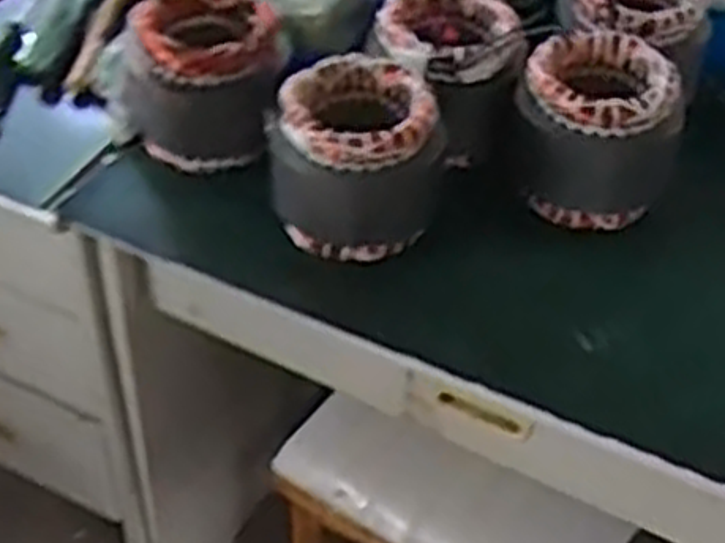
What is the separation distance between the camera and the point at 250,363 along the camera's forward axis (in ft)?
4.707

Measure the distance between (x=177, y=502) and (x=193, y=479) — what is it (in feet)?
0.142

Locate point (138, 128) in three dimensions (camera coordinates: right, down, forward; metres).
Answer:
(-0.223, -0.142, 1.124)

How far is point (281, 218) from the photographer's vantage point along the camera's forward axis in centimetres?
103.3

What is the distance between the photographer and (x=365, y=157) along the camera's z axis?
928 mm

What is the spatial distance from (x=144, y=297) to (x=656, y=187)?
1.726ft

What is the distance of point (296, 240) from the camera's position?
102.3 centimetres

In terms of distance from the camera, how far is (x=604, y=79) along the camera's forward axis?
1040 millimetres

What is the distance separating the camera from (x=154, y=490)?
1.468 metres

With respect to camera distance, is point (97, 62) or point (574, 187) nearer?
point (574, 187)

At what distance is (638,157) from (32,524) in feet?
3.830

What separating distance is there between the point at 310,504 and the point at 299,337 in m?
0.186

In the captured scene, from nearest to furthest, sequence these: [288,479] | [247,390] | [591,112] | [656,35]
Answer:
[591,112], [656,35], [288,479], [247,390]

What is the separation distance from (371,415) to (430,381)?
0.218m

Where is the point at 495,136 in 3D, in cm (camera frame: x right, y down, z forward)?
(12.7, -12.9, 108.2)

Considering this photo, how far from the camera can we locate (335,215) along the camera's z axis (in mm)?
1001

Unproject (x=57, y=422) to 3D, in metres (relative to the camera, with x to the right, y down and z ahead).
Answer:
(-0.381, 0.188, 1.409)

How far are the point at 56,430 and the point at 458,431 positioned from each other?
58.4cm

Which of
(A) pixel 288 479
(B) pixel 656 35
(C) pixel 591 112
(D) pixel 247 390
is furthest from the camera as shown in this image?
(D) pixel 247 390

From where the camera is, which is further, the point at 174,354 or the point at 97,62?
the point at 174,354

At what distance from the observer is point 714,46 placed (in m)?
1.157

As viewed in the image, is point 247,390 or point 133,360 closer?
point 133,360

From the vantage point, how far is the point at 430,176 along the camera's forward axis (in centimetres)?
98.0
